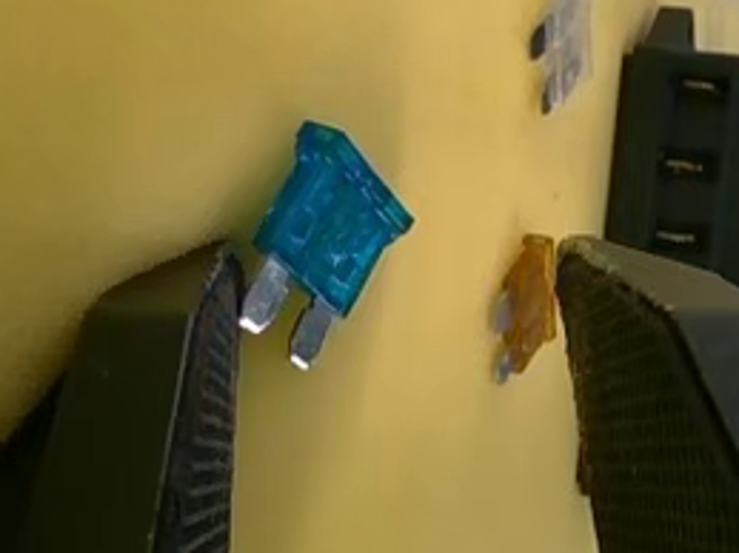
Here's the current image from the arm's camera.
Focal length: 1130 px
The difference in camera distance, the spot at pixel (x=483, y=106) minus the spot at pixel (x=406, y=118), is 1 in.
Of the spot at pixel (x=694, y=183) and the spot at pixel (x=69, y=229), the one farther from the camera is the spot at pixel (x=694, y=183).
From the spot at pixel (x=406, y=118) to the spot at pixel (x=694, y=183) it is 5 in.
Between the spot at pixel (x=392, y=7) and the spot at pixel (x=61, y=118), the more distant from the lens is the spot at pixel (x=392, y=7).
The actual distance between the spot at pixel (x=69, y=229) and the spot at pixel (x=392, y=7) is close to 2 in.
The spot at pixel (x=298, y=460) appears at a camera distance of 4 in.
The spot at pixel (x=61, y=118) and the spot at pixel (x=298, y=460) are 2 in apart.
